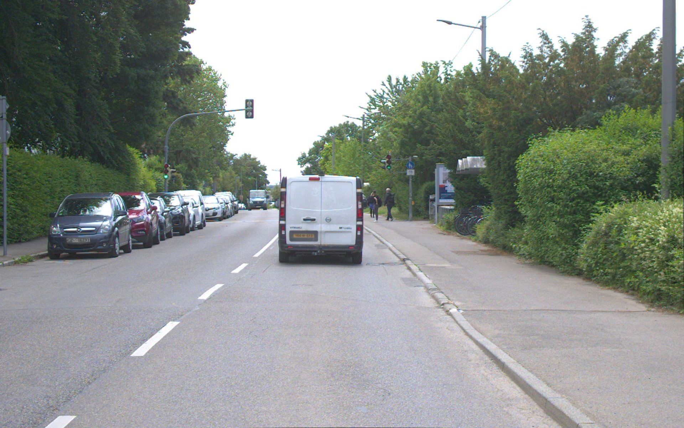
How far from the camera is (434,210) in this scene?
68834 mm

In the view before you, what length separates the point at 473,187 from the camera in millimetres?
48036

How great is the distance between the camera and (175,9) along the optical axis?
5393 centimetres

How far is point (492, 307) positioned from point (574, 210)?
7109 mm

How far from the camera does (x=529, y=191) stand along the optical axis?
27179mm

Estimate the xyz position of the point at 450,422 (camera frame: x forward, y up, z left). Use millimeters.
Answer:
(8376, -1448, -760)

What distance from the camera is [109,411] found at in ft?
28.1

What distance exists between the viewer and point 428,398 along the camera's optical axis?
9.34m

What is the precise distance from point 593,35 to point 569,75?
141cm

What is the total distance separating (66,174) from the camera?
40.4m

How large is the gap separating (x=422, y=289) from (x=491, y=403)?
11.2 meters

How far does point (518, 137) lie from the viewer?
32.7m

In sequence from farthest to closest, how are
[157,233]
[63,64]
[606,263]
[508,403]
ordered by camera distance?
[63,64] > [157,233] > [606,263] > [508,403]

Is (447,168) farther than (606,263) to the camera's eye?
Yes

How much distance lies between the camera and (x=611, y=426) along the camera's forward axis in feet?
25.3

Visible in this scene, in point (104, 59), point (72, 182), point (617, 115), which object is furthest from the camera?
point (104, 59)

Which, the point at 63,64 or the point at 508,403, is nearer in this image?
the point at 508,403

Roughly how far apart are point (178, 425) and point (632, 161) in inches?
652

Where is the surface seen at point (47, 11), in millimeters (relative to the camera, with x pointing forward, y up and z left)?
(46812, 7553, 11206)

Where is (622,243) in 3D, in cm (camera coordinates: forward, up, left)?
(1967, -54, -456)

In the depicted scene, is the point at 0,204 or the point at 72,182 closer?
the point at 0,204

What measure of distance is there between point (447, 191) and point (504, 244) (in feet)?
81.8

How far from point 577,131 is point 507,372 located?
714 inches
